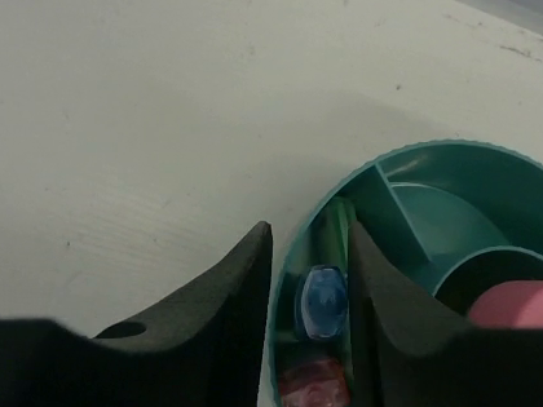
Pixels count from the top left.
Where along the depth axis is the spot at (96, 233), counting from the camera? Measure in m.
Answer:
0.264m
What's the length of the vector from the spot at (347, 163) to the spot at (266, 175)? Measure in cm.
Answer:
4.6cm
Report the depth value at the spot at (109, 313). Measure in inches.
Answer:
10.1in
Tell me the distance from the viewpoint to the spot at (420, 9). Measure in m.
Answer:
0.304m
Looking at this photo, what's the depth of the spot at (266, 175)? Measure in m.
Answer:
0.277m
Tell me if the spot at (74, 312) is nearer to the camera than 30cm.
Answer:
Yep
